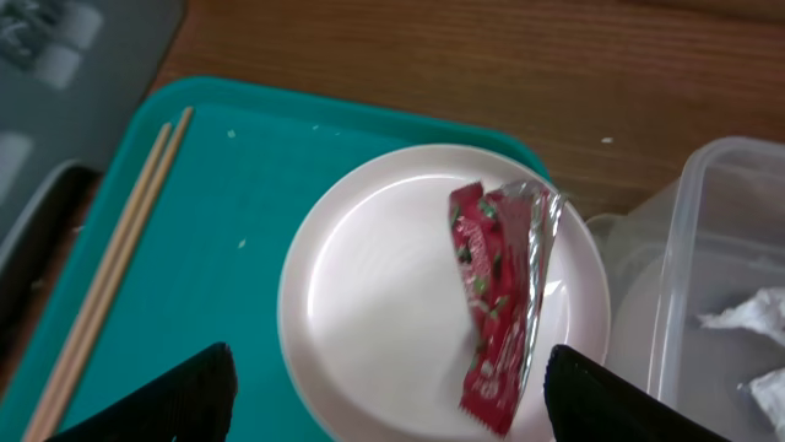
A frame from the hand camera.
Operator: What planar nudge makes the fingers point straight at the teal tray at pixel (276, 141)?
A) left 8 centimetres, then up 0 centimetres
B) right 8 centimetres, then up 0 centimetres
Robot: A
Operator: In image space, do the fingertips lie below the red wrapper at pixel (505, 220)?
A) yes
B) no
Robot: A
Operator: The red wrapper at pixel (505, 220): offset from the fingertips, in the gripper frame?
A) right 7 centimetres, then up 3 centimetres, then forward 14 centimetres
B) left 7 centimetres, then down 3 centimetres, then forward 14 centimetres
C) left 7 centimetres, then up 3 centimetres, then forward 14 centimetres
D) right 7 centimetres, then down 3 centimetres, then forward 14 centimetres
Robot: D
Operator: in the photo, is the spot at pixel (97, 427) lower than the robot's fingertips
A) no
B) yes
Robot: B
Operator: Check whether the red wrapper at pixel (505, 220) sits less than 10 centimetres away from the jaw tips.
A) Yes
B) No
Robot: B
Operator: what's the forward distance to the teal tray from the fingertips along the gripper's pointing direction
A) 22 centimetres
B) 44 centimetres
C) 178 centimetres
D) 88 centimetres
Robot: A
